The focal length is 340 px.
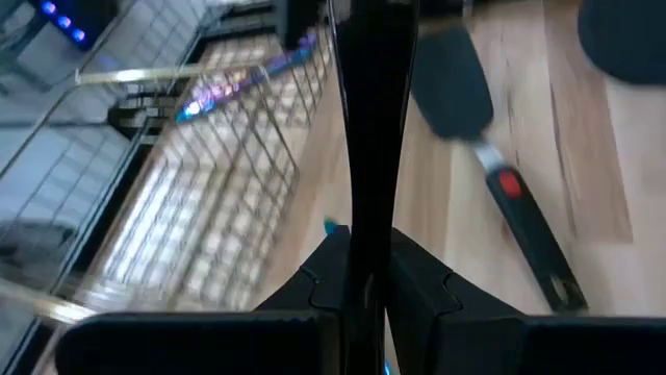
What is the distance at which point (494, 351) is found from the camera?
0.145ft

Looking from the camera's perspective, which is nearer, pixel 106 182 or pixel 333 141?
pixel 333 141

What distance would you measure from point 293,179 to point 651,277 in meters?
0.317

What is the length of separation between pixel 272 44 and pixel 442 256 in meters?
0.423

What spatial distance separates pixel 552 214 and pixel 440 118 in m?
0.136

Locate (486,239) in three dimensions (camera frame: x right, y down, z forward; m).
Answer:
(0.129, 0.040, 0.285)

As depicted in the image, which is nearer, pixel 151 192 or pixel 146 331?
pixel 146 331

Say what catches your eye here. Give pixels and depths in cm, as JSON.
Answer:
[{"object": "slim black utensil handle", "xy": [370, 135], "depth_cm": 6.9}]

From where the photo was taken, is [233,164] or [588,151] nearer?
[588,151]

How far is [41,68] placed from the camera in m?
2.755

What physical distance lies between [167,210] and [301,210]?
18.2 centimetres

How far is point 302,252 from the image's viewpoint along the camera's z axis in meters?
0.335

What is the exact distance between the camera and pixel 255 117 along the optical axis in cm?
45.6

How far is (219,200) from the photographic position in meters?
0.401

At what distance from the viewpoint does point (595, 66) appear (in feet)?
1.051

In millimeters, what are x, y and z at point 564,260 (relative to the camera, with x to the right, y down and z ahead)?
(164, 49, 239)

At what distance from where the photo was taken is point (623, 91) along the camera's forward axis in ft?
1.020

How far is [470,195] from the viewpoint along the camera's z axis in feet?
1.013
